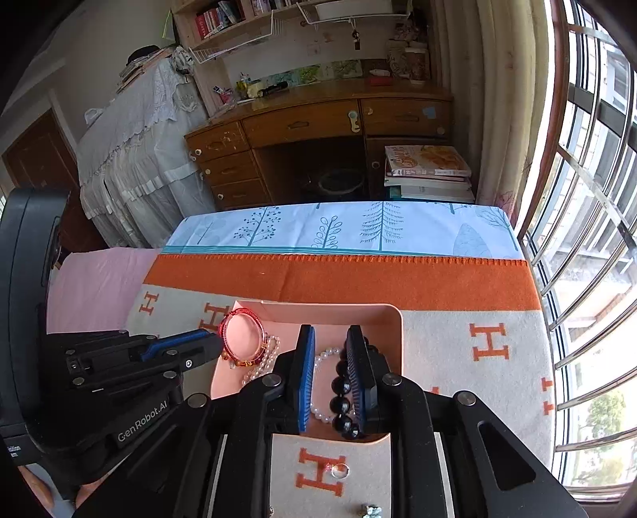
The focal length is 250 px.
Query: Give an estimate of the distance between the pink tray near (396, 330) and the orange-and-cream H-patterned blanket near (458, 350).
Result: 8.0 centimeters
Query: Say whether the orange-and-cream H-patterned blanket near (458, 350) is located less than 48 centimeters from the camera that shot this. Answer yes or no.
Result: Yes
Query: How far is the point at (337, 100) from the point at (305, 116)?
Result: 14.3 centimeters
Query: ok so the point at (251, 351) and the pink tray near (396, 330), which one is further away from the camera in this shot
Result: The point at (251, 351)
